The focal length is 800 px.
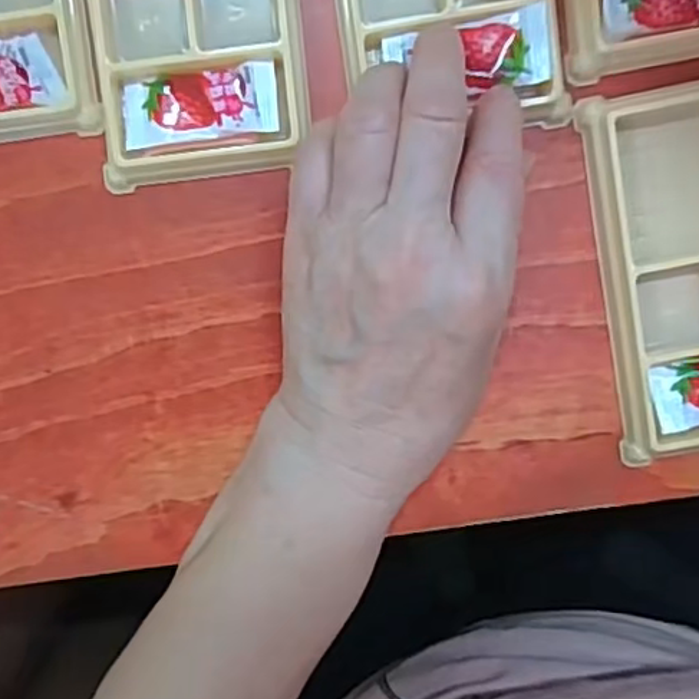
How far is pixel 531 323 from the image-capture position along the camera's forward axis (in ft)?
1.043

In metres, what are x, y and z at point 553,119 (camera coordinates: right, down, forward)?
(0.074, -0.084, 0.306)

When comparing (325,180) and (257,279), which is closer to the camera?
(325,180)

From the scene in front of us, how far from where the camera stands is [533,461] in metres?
0.326

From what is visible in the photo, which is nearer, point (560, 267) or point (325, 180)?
point (325, 180)

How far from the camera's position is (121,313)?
1.013 feet

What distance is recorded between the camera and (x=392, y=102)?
25.1 centimetres

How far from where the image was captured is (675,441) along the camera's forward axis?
314 millimetres

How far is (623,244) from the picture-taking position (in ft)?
0.995

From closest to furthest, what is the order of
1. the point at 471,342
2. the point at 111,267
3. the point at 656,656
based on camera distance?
1. the point at 471,342
2. the point at 111,267
3. the point at 656,656

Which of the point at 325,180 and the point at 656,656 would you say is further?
the point at 656,656

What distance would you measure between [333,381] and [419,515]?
8.7 centimetres

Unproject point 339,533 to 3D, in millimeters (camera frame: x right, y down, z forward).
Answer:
(-5, 65, 283)

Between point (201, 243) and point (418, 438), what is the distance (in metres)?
0.112

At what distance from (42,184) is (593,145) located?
20.8 centimetres

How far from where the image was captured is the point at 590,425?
323 mm

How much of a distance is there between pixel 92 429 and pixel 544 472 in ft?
0.595

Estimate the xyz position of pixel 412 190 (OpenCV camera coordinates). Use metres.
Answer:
(0.018, -0.048, 0.249)

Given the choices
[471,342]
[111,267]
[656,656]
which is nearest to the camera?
[471,342]

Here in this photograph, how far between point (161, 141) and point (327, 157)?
71 mm

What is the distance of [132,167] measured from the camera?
291 millimetres

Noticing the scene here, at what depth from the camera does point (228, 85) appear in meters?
0.287

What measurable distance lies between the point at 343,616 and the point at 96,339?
0.145 metres
